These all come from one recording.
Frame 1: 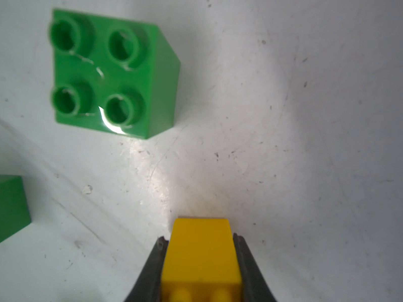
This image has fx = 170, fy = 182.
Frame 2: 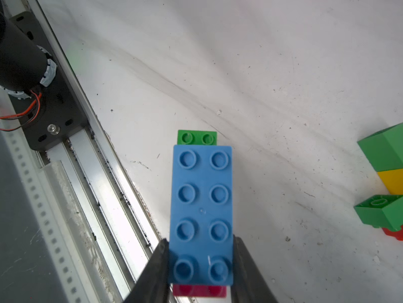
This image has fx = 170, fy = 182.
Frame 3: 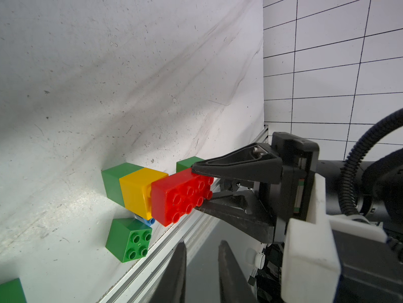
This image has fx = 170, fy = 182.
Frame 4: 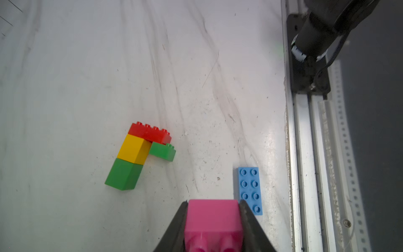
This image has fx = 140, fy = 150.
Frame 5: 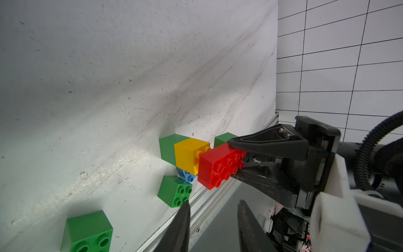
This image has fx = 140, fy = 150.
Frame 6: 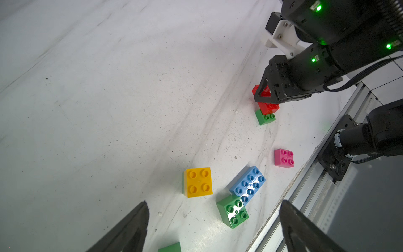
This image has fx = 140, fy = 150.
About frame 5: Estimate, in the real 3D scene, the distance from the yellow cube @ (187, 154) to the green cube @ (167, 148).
approx. 0.044 meters
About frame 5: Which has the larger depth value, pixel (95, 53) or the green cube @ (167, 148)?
the green cube @ (167, 148)
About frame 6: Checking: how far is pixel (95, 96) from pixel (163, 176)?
approx. 0.176 meters
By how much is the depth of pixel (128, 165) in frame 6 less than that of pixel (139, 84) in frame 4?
0.072 meters
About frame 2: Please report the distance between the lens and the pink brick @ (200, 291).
approx. 0.084 meters
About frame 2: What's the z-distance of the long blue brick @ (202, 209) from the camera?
approx. 0.086 meters
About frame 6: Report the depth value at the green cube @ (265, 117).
approx. 0.306 meters
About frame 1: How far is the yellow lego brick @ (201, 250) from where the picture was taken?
approx. 0.077 meters
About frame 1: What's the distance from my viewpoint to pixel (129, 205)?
approx. 0.101 meters
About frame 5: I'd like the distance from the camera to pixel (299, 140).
approx. 0.147 meters
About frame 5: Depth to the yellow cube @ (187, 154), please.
approx. 0.180 meters
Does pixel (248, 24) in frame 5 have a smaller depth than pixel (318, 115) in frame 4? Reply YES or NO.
NO
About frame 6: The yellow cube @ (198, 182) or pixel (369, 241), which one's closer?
the yellow cube @ (198, 182)
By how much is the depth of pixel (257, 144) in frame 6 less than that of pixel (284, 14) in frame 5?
0.252 meters
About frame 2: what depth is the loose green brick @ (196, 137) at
approx. 0.132 meters
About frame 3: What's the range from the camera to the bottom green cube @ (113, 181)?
approx. 0.175 meters
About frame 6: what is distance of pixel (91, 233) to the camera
approx. 0.189 meters
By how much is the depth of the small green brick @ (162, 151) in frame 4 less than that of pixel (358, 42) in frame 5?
0.238 meters
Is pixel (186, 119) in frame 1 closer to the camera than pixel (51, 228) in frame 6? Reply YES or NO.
YES
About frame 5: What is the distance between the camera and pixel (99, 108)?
approx. 0.156 meters
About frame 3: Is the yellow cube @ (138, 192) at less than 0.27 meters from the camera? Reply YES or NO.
YES
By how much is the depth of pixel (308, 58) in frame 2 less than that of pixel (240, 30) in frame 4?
0.091 meters
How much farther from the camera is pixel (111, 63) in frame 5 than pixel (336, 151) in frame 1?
0.071 meters
